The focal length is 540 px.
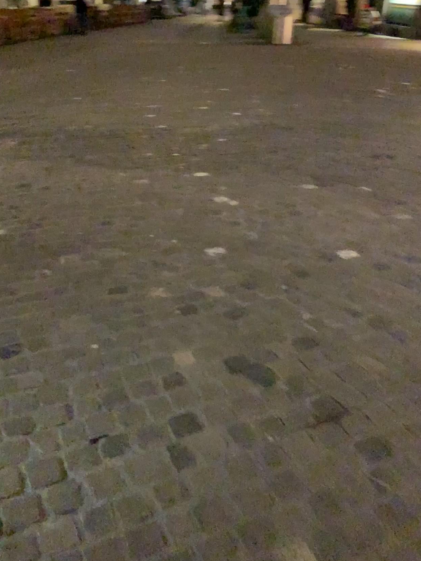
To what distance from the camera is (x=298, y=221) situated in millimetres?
3229

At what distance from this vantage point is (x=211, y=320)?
228cm

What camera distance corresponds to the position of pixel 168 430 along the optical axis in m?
1.72

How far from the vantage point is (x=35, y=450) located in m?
1.65

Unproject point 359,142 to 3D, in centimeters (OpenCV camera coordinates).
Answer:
(132, -123, 474)

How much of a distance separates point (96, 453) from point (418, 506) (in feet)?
3.01

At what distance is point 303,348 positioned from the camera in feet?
6.91

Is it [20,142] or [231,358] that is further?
[20,142]

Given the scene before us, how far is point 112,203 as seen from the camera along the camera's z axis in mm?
3521

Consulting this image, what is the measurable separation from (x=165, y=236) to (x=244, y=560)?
198 centimetres

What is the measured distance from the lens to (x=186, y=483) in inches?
60.5

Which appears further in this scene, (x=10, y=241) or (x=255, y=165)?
(x=255, y=165)

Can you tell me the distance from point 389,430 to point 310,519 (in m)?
0.45

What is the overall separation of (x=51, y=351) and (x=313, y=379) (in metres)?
1.00

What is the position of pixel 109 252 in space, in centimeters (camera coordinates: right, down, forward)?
(-54, -15, 288)

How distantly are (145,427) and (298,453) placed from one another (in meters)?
0.48

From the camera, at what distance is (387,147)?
4.59 m

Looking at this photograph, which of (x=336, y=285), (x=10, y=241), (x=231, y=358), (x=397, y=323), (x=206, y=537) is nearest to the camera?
(x=206, y=537)

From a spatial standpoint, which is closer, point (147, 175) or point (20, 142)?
point (147, 175)

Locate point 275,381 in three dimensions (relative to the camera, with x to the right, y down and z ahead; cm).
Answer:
(23, 36, 193)

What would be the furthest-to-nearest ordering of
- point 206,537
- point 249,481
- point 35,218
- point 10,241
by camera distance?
point 35,218
point 10,241
point 249,481
point 206,537

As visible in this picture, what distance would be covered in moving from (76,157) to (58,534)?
353cm

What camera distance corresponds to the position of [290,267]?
270cm
